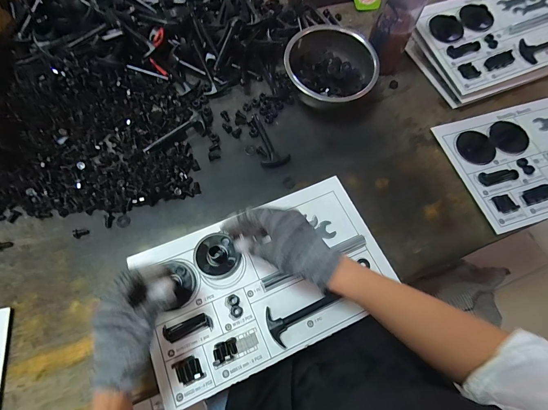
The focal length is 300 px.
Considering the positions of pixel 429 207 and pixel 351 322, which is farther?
pixel 429 207

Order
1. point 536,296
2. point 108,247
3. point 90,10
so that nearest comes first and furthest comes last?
point 108,247 < point 90,10 < point 536,296

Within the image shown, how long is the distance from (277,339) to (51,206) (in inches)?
16.59

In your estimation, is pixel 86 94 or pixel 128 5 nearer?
pixel 86 94

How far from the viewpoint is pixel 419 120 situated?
597mm

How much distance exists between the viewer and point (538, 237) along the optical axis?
1.30 m

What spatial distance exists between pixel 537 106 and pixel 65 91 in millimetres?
911

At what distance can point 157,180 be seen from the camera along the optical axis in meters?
0.49

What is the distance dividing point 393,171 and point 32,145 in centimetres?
64.6

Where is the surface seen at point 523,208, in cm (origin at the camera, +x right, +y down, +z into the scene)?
(43.1, 0.7, 51.2)

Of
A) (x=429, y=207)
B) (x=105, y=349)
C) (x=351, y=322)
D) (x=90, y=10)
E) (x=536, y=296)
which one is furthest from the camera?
(x=536, y=296)

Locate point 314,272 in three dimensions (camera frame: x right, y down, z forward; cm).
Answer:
(4.9, 8.2, 35.7)

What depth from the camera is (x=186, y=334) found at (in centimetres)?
41.8

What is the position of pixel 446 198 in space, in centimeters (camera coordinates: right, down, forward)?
(30.3, -1.1, 52.2)

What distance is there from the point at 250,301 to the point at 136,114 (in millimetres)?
405

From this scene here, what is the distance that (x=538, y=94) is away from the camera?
63.0cm

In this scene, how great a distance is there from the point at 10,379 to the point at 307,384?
397 millimetres

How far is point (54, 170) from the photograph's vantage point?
50.4 cm

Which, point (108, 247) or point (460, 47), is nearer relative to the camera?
point (108, 247)

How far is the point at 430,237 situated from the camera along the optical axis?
497 mm

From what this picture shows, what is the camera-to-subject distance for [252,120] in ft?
1.88

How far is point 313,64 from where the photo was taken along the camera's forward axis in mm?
604

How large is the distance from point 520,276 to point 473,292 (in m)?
0.41
